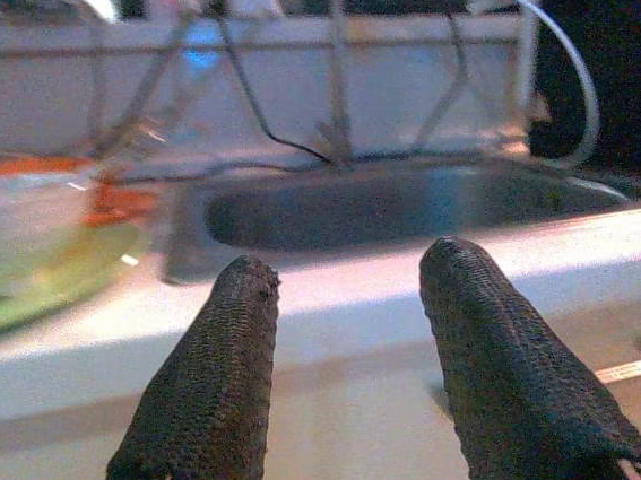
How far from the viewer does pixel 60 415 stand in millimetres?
245

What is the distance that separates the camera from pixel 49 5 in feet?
1.905

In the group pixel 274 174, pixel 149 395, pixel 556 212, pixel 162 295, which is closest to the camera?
pixel 149 395

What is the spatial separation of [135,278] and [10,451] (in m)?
0.119

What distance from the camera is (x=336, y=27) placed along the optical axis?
68.1 centimetres

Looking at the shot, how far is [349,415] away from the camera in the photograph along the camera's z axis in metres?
0.297

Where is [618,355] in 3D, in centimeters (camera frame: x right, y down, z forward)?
(22.2, 8.6, 34.1)

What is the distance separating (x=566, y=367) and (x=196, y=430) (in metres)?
0.050

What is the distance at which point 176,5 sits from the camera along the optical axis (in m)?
0.676

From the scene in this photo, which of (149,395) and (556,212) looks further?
(556,212)

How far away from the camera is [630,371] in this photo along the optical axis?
0.349 metres

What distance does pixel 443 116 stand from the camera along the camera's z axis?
81.8 cm

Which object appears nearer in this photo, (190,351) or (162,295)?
(190,351)

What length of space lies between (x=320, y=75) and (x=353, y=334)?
0.553 metres

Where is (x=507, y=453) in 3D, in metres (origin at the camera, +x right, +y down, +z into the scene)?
(0.026, 0.029, 0.063)

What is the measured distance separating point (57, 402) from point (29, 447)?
34 millimetres

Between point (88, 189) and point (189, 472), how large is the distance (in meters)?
0.302

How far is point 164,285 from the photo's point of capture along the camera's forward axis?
30.2 cm

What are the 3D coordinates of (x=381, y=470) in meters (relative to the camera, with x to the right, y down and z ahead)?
(0.043, 0.162, 0.320)

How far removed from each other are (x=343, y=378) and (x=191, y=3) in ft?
1.988

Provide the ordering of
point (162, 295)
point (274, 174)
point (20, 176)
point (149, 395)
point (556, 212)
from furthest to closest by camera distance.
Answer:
point (274, 174) → point (556, 212) → point (20, 176) → point (162, 295) → point (149, 395)

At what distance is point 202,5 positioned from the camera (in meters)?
0.670
